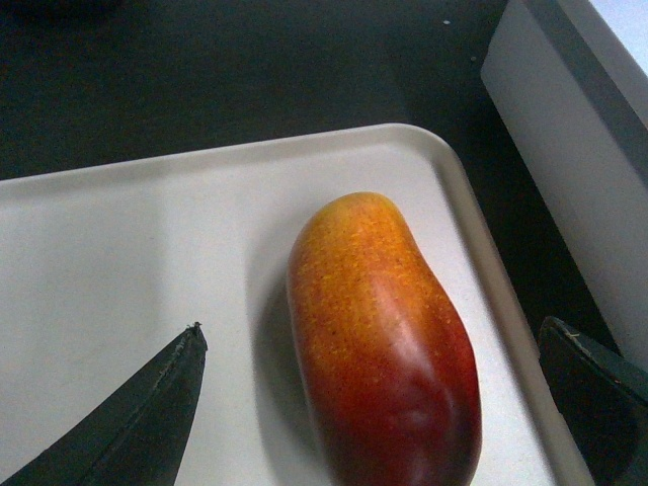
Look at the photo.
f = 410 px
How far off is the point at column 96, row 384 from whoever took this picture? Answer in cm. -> Roughly 17.3 cm.
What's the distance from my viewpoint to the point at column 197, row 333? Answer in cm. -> That's 9.7 cm.
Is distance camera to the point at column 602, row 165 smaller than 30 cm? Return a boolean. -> True
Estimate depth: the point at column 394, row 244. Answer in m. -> That's 0.143 m.
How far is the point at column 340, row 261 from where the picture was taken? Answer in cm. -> The point at column 340, row 261 sits about 13.5 cm away.
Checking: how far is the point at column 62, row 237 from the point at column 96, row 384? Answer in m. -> It's about 0.079 m.
